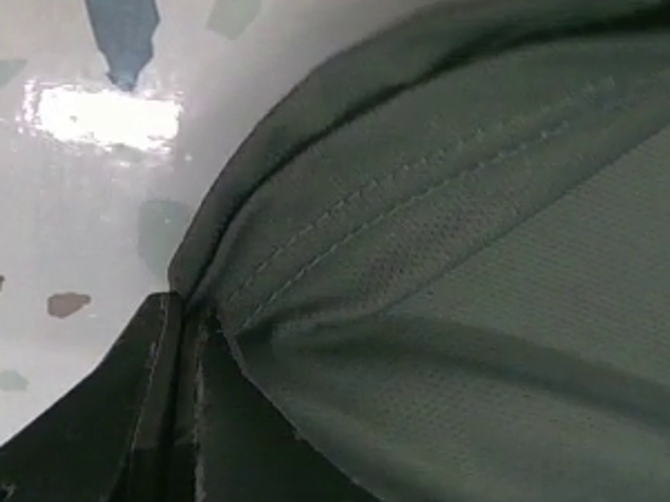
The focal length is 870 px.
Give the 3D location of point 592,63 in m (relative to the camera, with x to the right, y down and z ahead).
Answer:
(0.042, -0.031, 0.147)

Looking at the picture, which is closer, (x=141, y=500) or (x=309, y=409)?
(x=141, y=500)

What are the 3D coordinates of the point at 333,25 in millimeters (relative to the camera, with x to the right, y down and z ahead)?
(0, -38, 144)

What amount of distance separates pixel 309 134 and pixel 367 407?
5.5 cm

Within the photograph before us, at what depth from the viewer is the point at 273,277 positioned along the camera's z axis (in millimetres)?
155

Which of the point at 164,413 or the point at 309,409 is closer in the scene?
the point at 164,413

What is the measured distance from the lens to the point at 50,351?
170 millimetres

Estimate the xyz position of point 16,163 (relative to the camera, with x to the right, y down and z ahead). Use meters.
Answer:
(-0.058, -0.016, 0.154)

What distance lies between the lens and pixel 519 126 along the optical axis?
0.150m

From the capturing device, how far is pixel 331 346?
0.540ft

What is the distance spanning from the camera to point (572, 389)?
0.174 m

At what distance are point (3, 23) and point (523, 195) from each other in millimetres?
96

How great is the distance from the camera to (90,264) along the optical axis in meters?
0.162

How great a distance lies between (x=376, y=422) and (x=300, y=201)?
48mm

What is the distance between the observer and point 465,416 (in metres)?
0.173

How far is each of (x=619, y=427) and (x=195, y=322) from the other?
9.2 cm

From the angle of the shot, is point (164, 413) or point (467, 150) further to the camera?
point (467, 150)

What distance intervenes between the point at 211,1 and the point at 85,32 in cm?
2.3

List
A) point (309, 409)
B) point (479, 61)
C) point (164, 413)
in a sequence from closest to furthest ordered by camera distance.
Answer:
point (164, 413), point (479, 61), point (309, 409)

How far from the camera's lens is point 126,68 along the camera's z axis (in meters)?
0.147

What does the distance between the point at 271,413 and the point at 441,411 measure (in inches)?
3.21

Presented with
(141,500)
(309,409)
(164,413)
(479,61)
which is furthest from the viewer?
(309,409)

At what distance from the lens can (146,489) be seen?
0.075m
